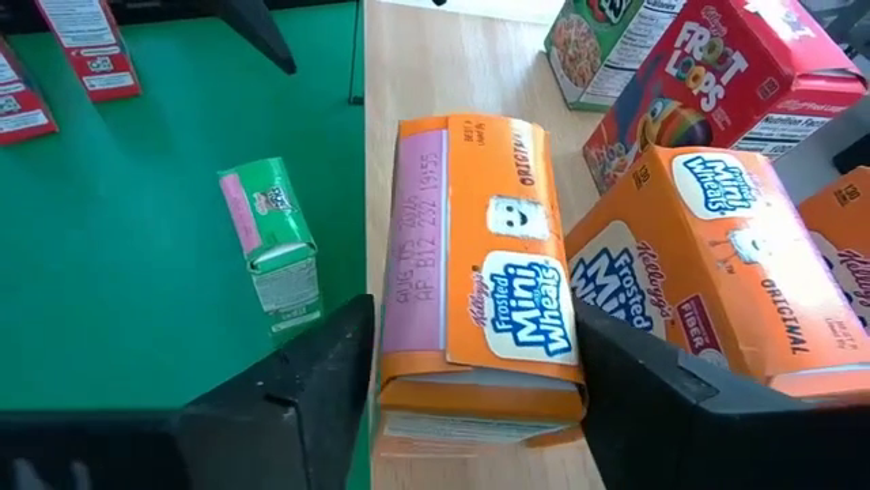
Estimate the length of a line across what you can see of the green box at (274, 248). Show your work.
Physical span ≈ 3.6 cm
Edge pixels: (246, 259), (310, 236)
Apparent span = sqrt((310 - 246)^2 + (259 - 236)^2) = 68 px
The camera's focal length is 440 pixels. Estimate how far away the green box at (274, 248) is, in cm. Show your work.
Depth = focal length * physical span / apparent span = 440 * 3.6 / 68 = 23.3 cm
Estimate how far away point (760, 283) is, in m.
0.10
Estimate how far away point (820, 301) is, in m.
0.10
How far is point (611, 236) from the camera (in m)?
0.14
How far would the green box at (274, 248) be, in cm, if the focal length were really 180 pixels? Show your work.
Depth = focal length * physical span / apparent span = 180 * 3.6 / 68 = 9.5 cm
